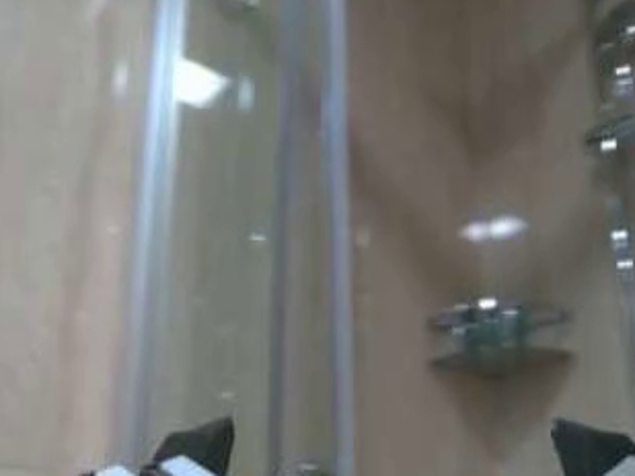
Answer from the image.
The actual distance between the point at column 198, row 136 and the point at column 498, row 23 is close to 907 millimeters.
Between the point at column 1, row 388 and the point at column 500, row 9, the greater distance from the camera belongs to the point at column 500, row 9.
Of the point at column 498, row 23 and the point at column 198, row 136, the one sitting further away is the point at column 498, row 23.
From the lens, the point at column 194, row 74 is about 1140 millimeters away.
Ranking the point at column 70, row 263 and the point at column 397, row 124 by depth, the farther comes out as the point at column 397, row 124.
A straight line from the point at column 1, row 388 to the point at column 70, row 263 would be 167 millimeters long.
